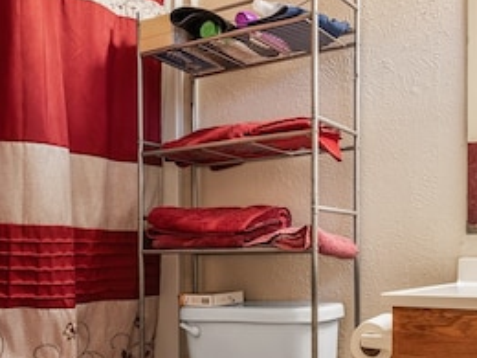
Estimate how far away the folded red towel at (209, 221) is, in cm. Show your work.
Edges: (145, 221), (291, 219)
Actual span: about 37.1 cm
Span in pixels = sqrt((291 - 145)^2 + (221 - 219)^2) = 146 px
Focal length: about 610 px
Distance = focal length * actual span / span in pixels = 610 * 37.1 / 146 = 155.0 cm
